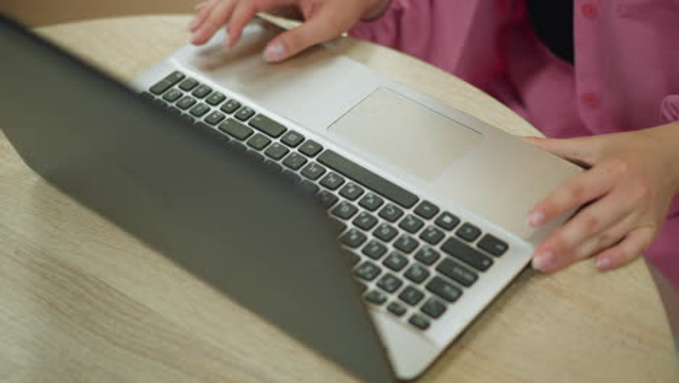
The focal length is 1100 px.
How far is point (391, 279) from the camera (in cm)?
83.7
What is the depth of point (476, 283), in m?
0.844
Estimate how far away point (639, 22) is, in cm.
108.6
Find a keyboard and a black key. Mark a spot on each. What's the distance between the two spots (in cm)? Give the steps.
Keyboard: pixel (361, 199), depth ≈ 89.0 cm
Black key: pixel (367, 179), depth ≈ 90.5 cm
Offset in the image plane ≈ 1.7 cm
Depth offset = 90.5 - 89.0 = 1.5 cm
Straight-line distance = sqrt(offset in the image plane^2 + depth offset^2) = sqrt(1.7^2 + 1.5^2) = 2.3 cm
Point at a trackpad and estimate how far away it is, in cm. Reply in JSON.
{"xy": [406, 134], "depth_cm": 95.1}
